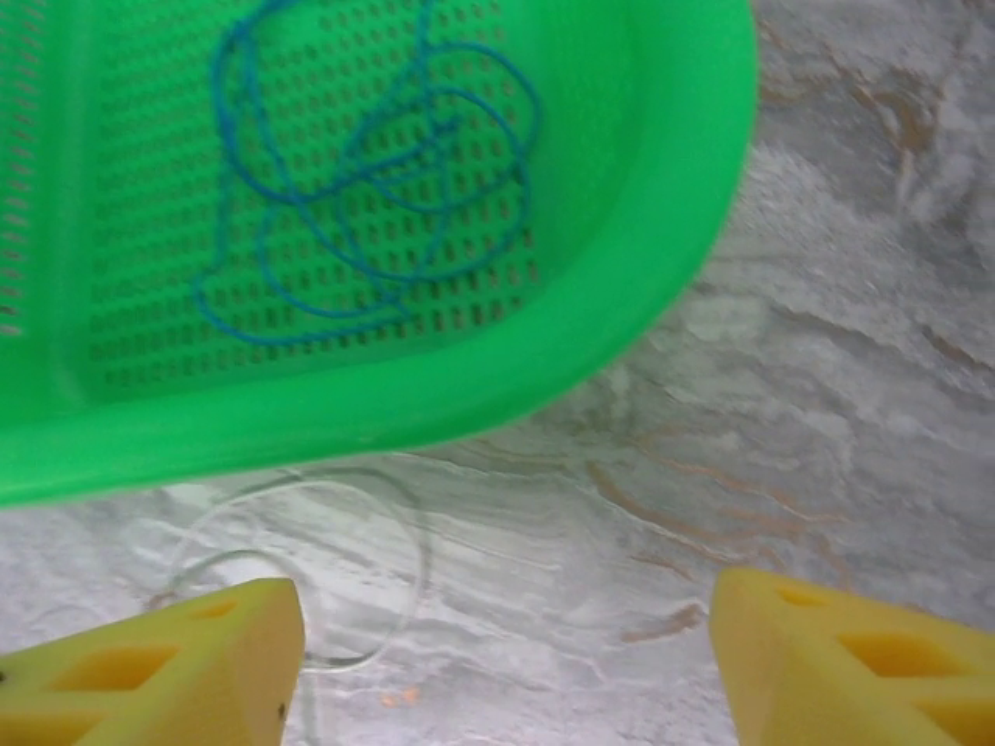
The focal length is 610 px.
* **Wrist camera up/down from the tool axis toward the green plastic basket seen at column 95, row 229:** up
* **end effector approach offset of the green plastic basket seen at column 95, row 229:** 0.168 m
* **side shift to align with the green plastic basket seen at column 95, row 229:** left: 0.158 m
